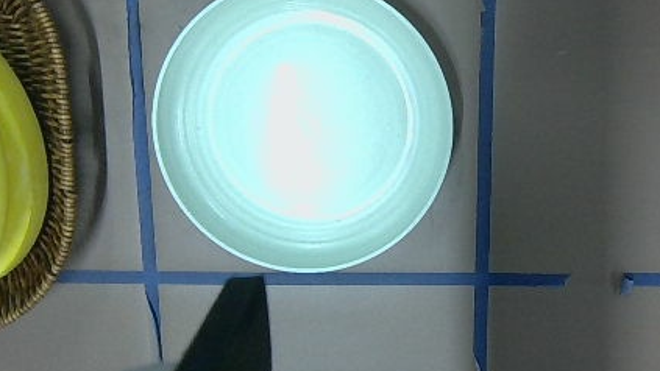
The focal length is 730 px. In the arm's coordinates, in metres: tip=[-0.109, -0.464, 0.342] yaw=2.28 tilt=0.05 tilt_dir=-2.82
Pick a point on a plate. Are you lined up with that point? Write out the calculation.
Plate: pixel (301, 119)
Where the gripper would land: (453, 93)
Gap right in the picture ≈ -0.103 m
Gap up in the picture ≈ -0.016 m
Picture right, in the arm's axes = (cos(yaw), sin(yaw)) = (cos(2.28), sin(2.28)) = (-0.651, 0.759)
Picture up, in the arm's axes = (-sin(yaw), cos(yaw)) = (-0.759, -0.651)
Move = gap right × picture right + gap up × picture up = -0.103 × (-0.651, 0.759) + (-0.016) × (-0.759, -0.651) = (0.079, -0.068) m
New position = tip + move = (-0.109, -0.464) + (0.079, -0.068) = (-0.030, -0.532) m
Length of the move = √(0.079² + (-0.068)²) = 0.104 m
Lined up (within 0.02 m)? 0.104 ≥ 0.02, so no
